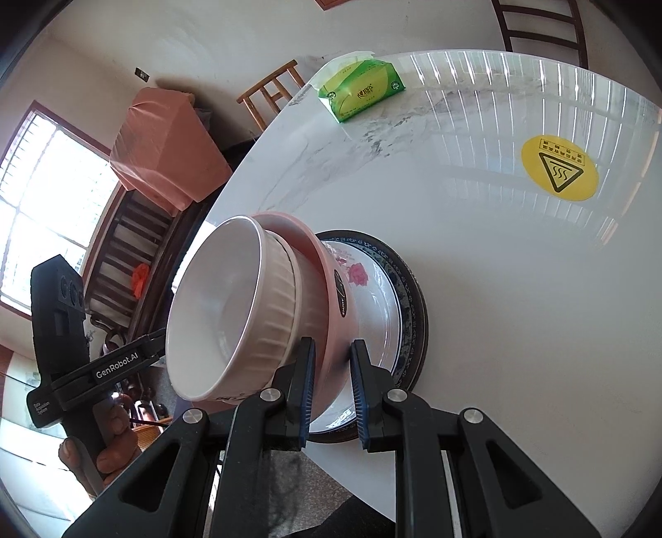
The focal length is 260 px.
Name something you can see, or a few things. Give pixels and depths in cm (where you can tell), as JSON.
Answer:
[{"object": "green tissue pack", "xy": [360, 89], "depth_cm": 31.4}, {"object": "white marble table", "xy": [497, 290], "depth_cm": 17.4}, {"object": "white ribbed bowl", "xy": [232, 311], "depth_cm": 18.1}, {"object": "pink bowl", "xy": [317, 262]}, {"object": "yellow warning sticker", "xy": [559, 168]}, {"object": "blue-rimmed floral plate", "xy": [393, 286], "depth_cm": 18.3}]

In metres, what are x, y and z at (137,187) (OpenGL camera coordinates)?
(-1.727, 0.841, -1.683)

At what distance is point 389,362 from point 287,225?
11.8cm

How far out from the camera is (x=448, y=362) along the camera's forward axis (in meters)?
0.18

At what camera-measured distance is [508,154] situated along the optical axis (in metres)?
0.20

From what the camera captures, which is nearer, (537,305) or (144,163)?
(537,305)

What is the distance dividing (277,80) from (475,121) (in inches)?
51.09

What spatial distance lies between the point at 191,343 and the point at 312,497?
0.88 metres

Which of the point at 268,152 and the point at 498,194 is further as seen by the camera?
the point at 268,152

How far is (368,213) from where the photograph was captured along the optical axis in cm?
27.1

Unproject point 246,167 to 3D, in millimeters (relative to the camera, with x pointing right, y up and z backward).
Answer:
(-183, 249, -498)

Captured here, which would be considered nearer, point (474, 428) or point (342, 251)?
point (474, 428)

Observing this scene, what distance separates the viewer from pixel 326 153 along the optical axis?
0.36 m

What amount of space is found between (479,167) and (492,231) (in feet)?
0.27

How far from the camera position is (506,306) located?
6.50 inches

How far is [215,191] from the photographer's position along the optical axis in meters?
2.02

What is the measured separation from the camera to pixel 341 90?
324mm

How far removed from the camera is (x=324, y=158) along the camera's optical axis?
35.4 centimetres
